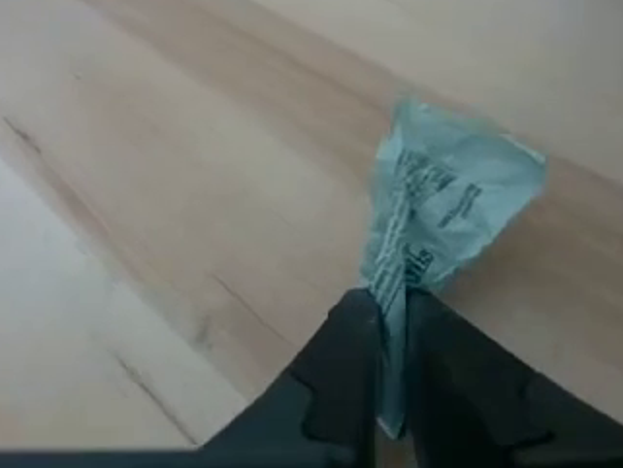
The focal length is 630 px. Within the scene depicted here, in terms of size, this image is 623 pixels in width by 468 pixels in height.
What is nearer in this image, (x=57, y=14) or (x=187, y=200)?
(x=187, y=200)

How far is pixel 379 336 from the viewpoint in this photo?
91 millimetres

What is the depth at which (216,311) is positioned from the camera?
12.1 cm

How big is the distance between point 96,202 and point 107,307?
0.085 ft

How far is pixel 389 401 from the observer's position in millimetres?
97

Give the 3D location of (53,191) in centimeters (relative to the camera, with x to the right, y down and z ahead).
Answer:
(-5.8, -1.0, 14.3)

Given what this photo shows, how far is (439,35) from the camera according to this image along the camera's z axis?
0.473 ft

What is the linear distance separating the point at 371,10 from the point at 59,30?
84 millimetres

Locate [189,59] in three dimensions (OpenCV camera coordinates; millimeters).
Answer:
(-30, -43, 155)

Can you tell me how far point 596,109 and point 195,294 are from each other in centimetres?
9.0

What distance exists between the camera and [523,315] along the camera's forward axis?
0.110 metres

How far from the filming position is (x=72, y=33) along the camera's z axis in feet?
0.550

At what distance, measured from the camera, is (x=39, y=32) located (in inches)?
6.71

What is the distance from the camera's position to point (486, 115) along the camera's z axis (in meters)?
0.131

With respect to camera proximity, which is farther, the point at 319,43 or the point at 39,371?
the point at 319,43

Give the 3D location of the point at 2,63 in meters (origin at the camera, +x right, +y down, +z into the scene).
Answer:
(-0.082, -0.045, 0.167)

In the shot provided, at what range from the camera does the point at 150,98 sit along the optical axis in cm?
15.1

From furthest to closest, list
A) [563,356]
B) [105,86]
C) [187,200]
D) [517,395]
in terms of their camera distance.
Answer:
[105,86], [187,200], [563,356], [517,395]

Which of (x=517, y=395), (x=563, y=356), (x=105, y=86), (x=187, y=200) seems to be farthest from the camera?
(x=105, y=86)

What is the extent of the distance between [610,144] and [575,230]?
2.1 cm

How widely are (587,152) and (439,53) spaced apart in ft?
0.133

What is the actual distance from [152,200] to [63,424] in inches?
1.86

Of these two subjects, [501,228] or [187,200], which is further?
[187,200]
